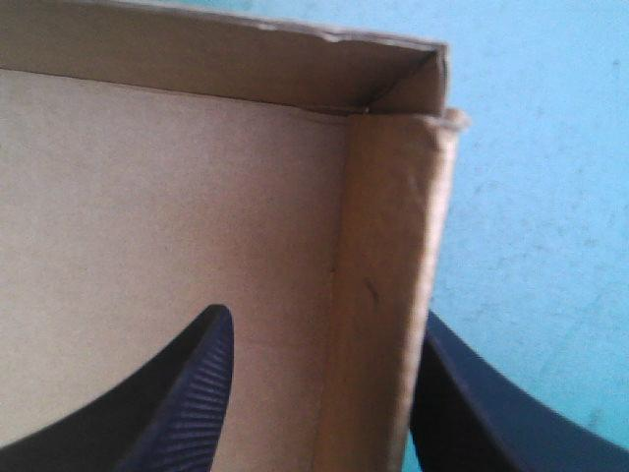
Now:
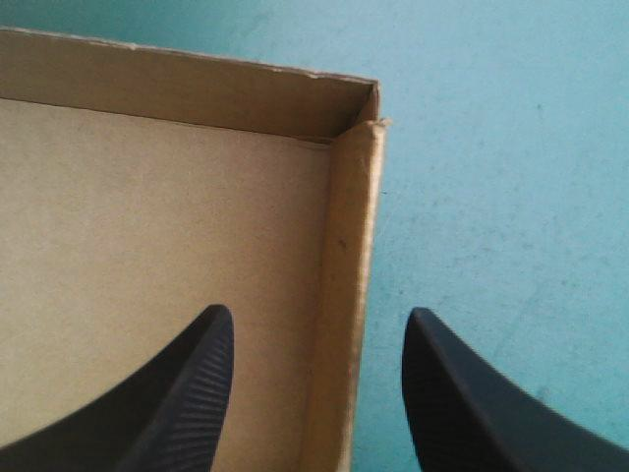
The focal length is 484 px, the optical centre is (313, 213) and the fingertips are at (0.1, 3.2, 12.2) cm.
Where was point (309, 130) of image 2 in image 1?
[319, 100]
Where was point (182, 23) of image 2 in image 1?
out of view
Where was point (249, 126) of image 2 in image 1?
[236, 93]
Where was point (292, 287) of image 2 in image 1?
[298, 297]
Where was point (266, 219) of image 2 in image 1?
[264, 214]
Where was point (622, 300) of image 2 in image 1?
out of view
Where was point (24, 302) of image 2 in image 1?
out of view
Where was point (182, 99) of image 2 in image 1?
[145, 60]
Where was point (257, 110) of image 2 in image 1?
[248, 75]
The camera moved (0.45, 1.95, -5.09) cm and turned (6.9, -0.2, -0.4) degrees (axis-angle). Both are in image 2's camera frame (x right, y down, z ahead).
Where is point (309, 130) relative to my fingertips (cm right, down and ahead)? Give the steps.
In image 1: (319, 100)
Lens distortion: small
Without the rotation = (319, 100) rotated by (-6.9, 0.2, 0.4) degrees = (321, 160)
Parallax in y = 160 − 130 = 30 px
Pixels from centre = 160 − 213 = -53 px
Depth = (focal length × move down − pixels from centre × move ahead) ÷ parallax = (484 × 1.95 − (-53) × (-5.09)) ÷ 30 = (943.8 − 269.77) ÷ 30 = 674.03 ÷ 30 = 22.5 cm
Right of the camera = (x − centre x) × depth ÷ focal length = (309 − 313) × 22.5 ÷ 484 = -0.2 cm
Down from the camera = (y − centre y) × depth ÷ focal length = (130 − 213) × 22.5 ÷ 484 = -3.9 cm
Offset = (right, down, depth) − fingertips = (-0.2, -3.9, 22.5) − (0.1, 3.2, 12.2) = (-0.3, -7.1, 10.3) cm
If I closed now, would that point be between the fingertips? no
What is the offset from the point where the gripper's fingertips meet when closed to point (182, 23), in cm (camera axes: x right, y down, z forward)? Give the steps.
In image 1: out of view, so can't triangulate
Estimated depth ≈ 23.5 cm
Right of the camera = (x − centre x) × depth ÷ focal length = (182 − 313) × 23.5 ÷ 484 = -6.4 cm
Down from the camera = (y − centre y) × depth ÷ focal length = (23 − 213) × 23.5 ÷ 484 = -9.2 cm
Offset = (right, down, depth) − fingertips = (-6.4, -9.2, 23.5) − (0.1, 3.2, 12.2) = (-6.5, -12.4, 11.3) cm
If I closed now, would that point be between the fingertips? no
